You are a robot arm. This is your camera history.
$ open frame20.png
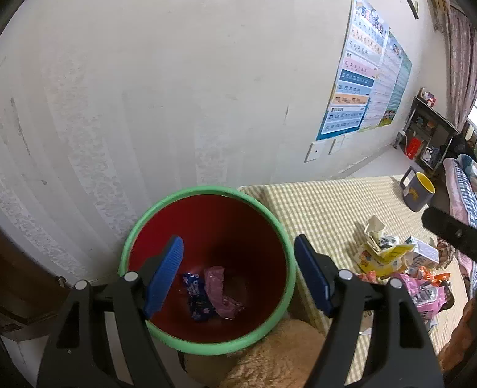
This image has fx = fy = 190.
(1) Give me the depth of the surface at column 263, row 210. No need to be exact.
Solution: It's 29 cm away.
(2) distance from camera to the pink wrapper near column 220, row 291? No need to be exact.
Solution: The camera is 39 cm from the pink wrapper near column 220, row 291.
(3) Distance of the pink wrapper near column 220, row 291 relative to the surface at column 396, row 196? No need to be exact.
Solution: approx 53 cm
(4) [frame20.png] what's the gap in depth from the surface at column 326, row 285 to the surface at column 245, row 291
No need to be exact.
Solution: 32 cm, approximately.
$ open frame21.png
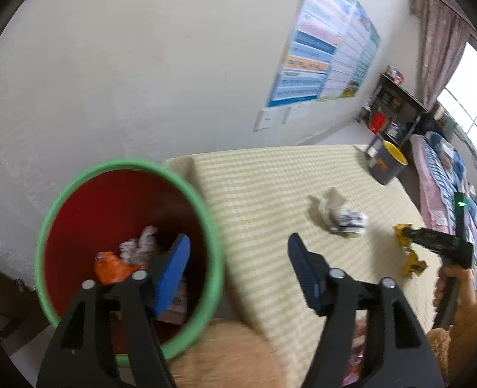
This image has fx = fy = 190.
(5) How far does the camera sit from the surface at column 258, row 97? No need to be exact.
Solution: Roughly 52 cm from the viewpoint.
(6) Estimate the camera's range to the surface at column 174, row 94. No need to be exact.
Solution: Depth: 33 cm.
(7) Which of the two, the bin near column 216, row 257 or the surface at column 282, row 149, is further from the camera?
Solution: That's the surface at column 282, row 149.
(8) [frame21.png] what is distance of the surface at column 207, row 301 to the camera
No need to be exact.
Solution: About 15 cm.
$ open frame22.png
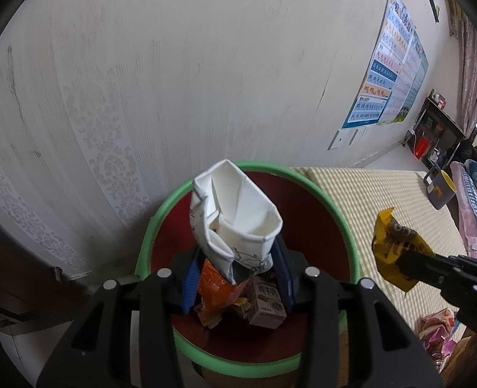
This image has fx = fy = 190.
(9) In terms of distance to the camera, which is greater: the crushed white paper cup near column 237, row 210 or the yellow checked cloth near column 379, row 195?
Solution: That's the yellow checked cloth.
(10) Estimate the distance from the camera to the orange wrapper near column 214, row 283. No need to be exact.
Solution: It's roughly 27 cm from the lens.
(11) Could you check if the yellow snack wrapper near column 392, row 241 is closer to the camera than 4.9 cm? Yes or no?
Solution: no
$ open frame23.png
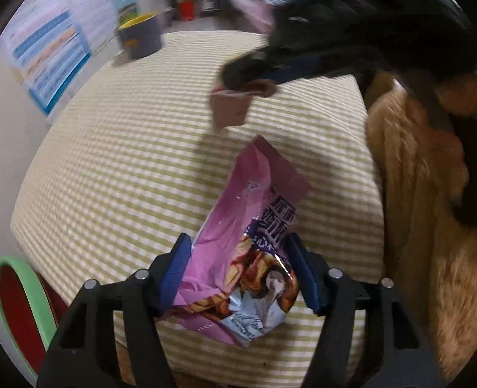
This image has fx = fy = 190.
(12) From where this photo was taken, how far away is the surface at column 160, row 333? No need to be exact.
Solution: Roughly 11 cm.
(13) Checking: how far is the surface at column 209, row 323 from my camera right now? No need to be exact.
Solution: About 9 cm.
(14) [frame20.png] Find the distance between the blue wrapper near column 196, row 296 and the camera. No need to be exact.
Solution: 39 cm from the camera.
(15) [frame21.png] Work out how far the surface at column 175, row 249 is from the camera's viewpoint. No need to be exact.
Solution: Somewhere near 10 cm.
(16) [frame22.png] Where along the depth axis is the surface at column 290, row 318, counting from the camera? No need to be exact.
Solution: Around 26 cm.
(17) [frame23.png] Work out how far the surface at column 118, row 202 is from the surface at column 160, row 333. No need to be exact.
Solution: About 12 cm apart.
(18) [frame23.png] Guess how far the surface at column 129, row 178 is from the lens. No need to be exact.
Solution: It's roughly 17 cm from the lens.
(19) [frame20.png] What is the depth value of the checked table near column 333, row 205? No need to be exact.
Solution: The camera is 35 cm from the checked table near column 333, row 205.
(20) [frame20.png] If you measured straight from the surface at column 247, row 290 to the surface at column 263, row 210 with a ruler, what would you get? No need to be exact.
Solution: I'd say 21 cm.
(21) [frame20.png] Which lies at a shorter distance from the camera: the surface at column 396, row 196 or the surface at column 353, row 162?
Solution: The surface at column 396, row 196, I think.
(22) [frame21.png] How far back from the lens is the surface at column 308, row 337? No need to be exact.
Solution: Maybe 16 cm.
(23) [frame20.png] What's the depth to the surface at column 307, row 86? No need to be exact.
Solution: Close to 44 cm.
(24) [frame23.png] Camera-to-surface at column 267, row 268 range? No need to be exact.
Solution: It's 10 cm away.
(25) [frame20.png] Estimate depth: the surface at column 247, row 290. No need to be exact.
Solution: That's 38 cm.
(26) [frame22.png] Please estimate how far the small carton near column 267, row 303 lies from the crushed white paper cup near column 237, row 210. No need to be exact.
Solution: It comes to 25 cm.
